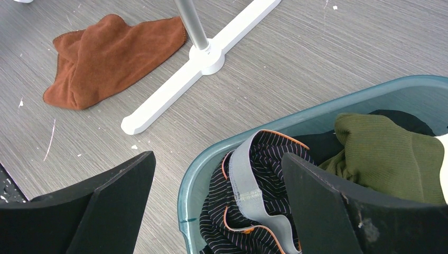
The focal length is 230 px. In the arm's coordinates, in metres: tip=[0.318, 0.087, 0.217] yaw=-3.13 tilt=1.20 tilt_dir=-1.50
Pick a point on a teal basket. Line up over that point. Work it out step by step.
Teal basket: at (414, 94)
Spot straight below the gripper: (231, 176)
Error right in the image: about 0.210 m
Error up in the image: about 0.090 m
Image right, in the arm's axes = (cos(yaw), sin(yaw)) = (cos(-3.13), sin(-3.13)) = (-1.000, -0.012)
Image up, in the arm's axes = (-sin(yaw), cos(yaw)) = (0.012, -1.000)
Move = error right * image right + error up * image up = 0.210 * (-1.000, -0.012) + 0.090 * (0.012, -1.000) = (-0.209, -0.093) m
Target = tip + move = (0.318, 0.087) + (-0.209, -0.093) = (0.109, -0.006) m
Length of the move = sqrt((-0.209)^2 + (-0.093)^2) = 0.229 m
Lined up before the move (within 0.02 m)? 0.229 >= 0.02, so no
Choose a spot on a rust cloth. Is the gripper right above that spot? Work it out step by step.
Rust cloth: at (111, 53)
Spot straight below the gripper: (231, 176)
Error right in the image: about -0.215 m
Error up in the image: about 0.226 m
Image right, in the arm's axes = (cos(yaw), sin(yaw)) = (cos(-3.13), sin(-3.13)) = (-1.000, -0.012)
Image up, in the arm's axes = (-sin(yaw), cos(yaw)) = (0.012, -1.000)
Move = error right * image right + error up * image up = -0.215 * (-1.000, -0.012) + 0.226 * (0.012, -1.000) = (0.218, -0.223) m
Target = tip + move = (0.318, 0.087) + (0.218, -0.223) = (0.536, -0.136) m
Length of the move = sqrt(0.218^2 + (-0.223)^2) = 0.312 m
Lined up (within 0.02 m)? 0.312 >= 0.02, so no
